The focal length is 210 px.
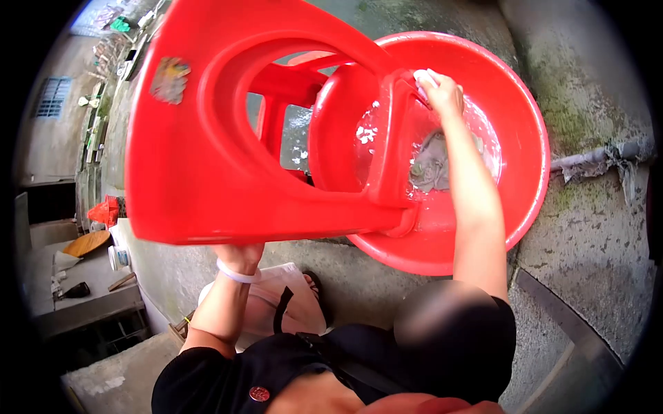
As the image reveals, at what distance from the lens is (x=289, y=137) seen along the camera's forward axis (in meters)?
0.742

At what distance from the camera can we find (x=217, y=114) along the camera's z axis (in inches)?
5.76

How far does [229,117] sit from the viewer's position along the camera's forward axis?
15.8cm

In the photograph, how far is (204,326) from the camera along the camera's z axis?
25.9 centimetres

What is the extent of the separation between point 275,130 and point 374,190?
39.2cm

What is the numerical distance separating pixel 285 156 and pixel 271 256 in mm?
383

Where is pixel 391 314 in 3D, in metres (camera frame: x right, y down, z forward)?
(0.175, 0.349, 0.633)

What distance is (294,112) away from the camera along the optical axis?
0.747m

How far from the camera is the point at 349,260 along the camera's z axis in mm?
666

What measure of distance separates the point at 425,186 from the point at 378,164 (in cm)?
30.9

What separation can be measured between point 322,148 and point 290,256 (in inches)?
16.51

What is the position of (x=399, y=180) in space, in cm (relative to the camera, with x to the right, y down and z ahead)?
(10.9, -5.3, 36.6)

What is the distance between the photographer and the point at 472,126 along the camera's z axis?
51.4cm

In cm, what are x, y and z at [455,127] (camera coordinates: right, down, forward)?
(19.5, -14.0, 29.7)

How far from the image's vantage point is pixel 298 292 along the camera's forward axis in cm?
57.8

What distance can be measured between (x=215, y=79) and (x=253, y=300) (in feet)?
1.325

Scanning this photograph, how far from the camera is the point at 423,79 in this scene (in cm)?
34.2
